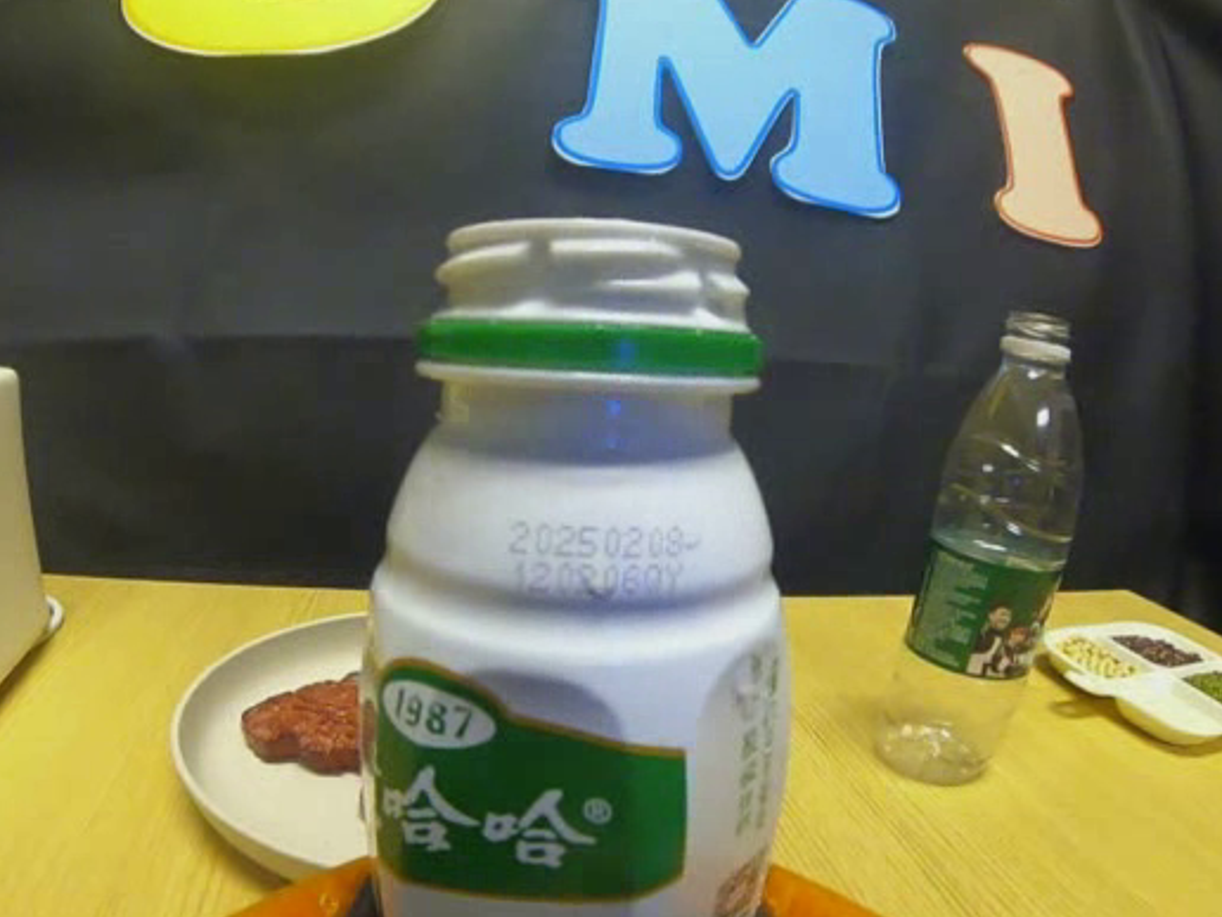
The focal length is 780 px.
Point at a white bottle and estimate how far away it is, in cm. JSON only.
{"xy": [574, 700], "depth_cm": 7.6}
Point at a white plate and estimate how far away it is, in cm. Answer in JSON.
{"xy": [238, 747], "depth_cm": 28.2}
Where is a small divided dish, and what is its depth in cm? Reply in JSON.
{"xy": [1168, 676], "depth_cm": 37.4}
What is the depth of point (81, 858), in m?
0.211
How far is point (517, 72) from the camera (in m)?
0.494
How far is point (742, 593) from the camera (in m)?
0.084
